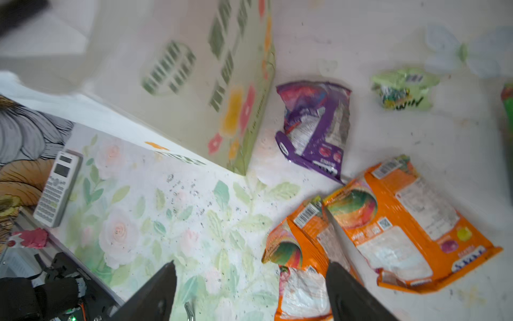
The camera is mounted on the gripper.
Reading across the image the way English is read, which one comes later, the purple packet @ column 310, row 141 or the green packet @ column 403, row 86?
the green packet
If y coordinates were measured upward from the bottom edge of the photo, which of the green packet @ column 403, row 86 or the purple packet @ column 310, row 141 would have the smaller y?
the purple packet
